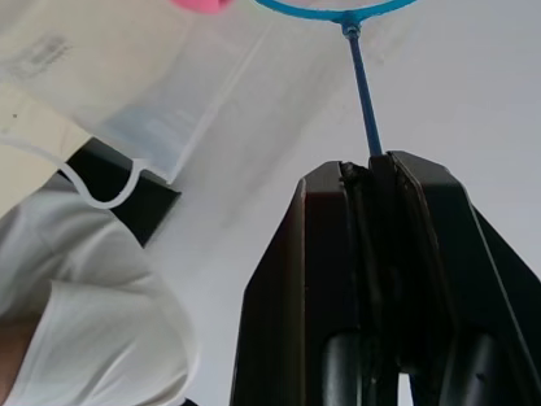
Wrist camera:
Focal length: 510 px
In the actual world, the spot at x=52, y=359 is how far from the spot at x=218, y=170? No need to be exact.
0.43 metres
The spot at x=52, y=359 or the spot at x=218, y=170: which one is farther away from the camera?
The spot at x=218, y=170
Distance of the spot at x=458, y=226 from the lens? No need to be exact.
0.07 metres
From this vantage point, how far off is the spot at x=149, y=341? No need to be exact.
0.81 metres
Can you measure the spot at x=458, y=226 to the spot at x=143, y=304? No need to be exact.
0.80 metres
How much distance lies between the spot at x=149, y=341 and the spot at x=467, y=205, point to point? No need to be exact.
0.80 metres
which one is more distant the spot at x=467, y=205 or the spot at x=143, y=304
The spot at x=143, y=304
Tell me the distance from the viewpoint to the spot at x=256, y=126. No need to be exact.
0.93 metres
